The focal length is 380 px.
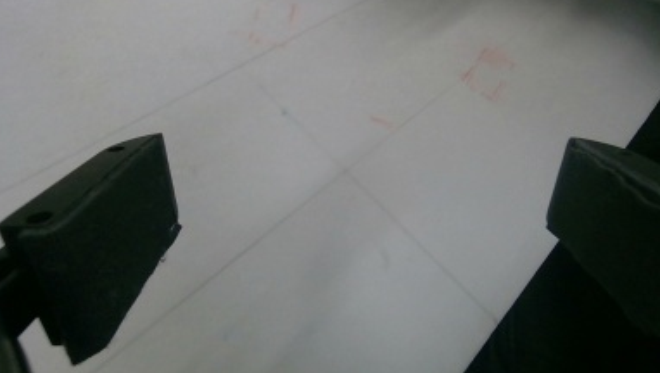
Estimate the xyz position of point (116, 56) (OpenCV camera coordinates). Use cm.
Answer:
(-12.2, -7.5, 21.5)

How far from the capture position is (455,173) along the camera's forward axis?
21.6 cm

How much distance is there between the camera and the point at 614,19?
31.2 cm

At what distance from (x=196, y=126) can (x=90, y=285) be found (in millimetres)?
151

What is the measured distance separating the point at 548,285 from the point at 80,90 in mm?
268

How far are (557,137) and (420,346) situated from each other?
0.167m

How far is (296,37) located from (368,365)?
197mm

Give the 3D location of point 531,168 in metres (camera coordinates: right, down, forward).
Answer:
(0.124, -0.011, 0.227)

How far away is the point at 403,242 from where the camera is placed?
0.628 ft

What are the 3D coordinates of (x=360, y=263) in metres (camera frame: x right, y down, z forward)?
(0.015, 0.037, 0.183)

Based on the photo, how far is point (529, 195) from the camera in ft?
0.713

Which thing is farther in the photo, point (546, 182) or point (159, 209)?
point (546, 182)

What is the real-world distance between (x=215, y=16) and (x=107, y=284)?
217mm

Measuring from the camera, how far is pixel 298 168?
201mm

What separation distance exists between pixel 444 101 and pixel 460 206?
0.243 feet

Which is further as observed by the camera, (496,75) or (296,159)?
(496,75)

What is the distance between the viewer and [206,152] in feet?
0.646

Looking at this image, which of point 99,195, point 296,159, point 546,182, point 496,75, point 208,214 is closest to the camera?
point 99,195

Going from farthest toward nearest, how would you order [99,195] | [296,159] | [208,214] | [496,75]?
[496,75]
[296,159]
[208,214]
[99,195]

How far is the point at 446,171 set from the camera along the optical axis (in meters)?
0.215

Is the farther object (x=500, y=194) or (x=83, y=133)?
(x=500, y=194)

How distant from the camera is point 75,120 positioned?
194mm

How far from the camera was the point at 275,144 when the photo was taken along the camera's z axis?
20.5 cm
